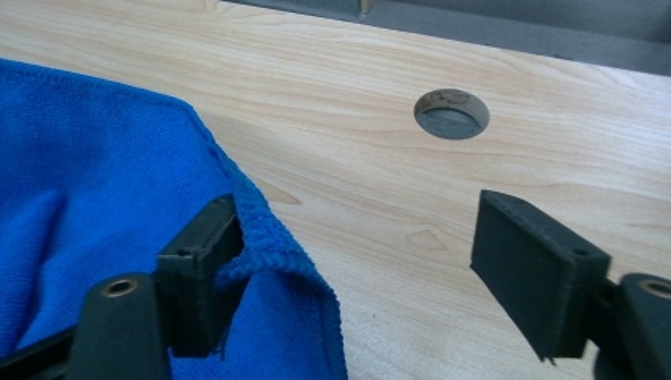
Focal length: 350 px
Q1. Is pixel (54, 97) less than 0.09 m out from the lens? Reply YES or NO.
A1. NO

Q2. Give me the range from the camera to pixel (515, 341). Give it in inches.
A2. 6.0 in

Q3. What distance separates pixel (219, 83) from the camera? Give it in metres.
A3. 0.273 m

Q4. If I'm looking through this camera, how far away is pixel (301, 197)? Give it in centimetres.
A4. 20.4 cm

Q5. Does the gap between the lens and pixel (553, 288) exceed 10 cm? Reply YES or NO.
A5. NO

